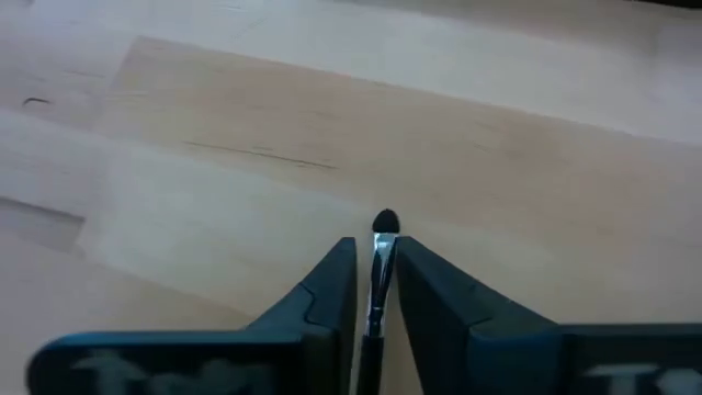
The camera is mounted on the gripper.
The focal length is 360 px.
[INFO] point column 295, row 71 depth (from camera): 5.1 in.
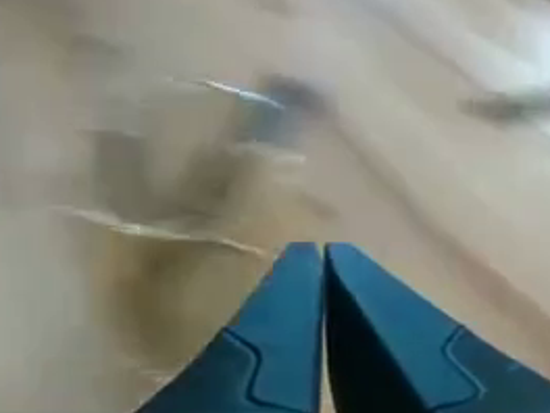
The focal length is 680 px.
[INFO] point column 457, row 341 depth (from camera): 2.9 in.
